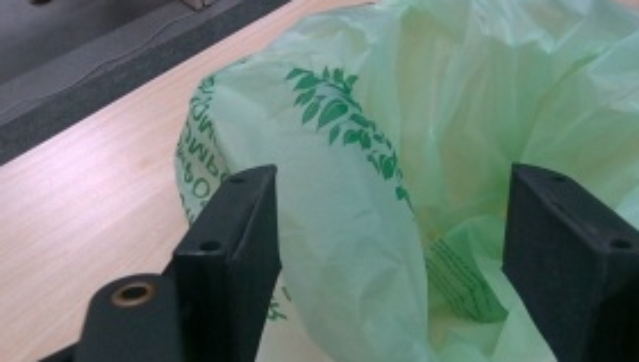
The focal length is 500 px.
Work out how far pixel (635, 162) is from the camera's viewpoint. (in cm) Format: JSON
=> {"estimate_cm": 17.1}
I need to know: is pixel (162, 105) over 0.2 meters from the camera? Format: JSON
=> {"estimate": true}
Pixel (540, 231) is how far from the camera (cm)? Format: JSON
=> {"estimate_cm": 8.7}
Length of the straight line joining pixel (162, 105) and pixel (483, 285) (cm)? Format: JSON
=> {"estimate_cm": 30.3}
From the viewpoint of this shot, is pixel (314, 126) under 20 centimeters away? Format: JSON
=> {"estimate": true}
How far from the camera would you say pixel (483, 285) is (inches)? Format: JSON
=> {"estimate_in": 9.6}
